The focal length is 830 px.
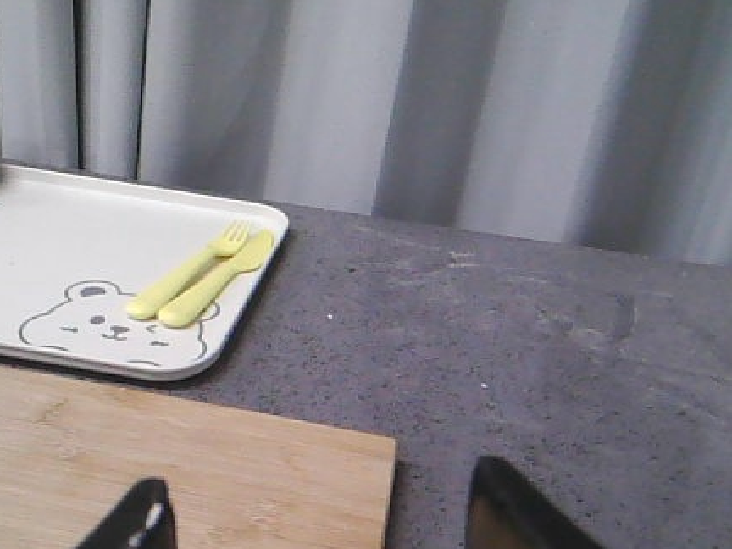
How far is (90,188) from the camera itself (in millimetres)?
704

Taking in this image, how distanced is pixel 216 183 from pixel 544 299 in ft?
1.101

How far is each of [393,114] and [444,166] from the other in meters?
0.067

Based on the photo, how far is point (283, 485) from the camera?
1.254ft

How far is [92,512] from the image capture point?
0.351 meters

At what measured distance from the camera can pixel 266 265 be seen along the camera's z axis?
2.002 ft

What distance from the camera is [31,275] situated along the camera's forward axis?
0.562 metres

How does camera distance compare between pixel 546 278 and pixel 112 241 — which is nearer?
pixel 112 241

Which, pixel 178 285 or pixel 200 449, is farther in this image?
pixel 178 285

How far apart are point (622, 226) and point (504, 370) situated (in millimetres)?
278

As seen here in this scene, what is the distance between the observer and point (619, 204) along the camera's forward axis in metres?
0.744

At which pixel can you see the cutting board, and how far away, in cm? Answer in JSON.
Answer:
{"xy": [63, 466], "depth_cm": 37.5}

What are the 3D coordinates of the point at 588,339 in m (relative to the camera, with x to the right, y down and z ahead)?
(0.152, 0.045, 0.583)

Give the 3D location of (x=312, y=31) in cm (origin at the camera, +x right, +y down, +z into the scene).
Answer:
(-4.6, -20.8, 72.4)

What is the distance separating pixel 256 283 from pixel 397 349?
0.365 ft

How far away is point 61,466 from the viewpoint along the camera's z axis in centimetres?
37.5

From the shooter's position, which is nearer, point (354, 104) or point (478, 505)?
point (478, 505)

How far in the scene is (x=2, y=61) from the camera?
2.437ft
